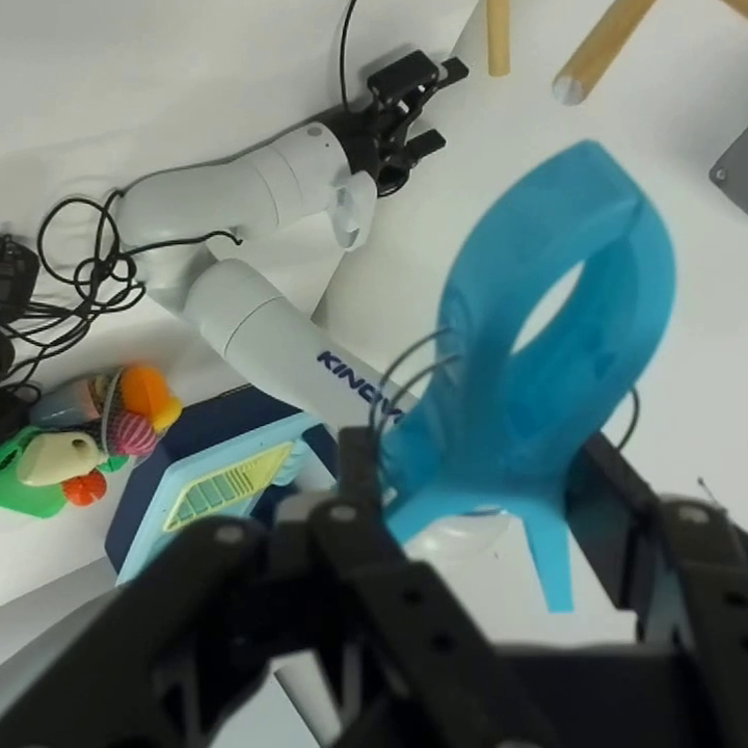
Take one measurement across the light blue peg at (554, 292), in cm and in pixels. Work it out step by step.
Actual span ≈ 7.3 cm
Endpoints: (482, 507), (603, 149)
Span in pixels = √((603 − 482)² + (507 − 149)²) = 378 px
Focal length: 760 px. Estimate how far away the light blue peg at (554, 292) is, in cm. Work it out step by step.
Depth = focal length × actual span ÷ span in pixels = 760 × 7.3 ÷ 378 = 14.7 cm
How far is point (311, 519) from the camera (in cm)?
12.4
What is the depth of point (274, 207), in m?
0.681
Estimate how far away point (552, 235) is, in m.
0.129
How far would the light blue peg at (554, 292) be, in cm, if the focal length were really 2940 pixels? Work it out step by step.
Depth = focal length × actual span ÷ span in pixels = 2940 × 7.3 ÷ 378 = 56.8 cm
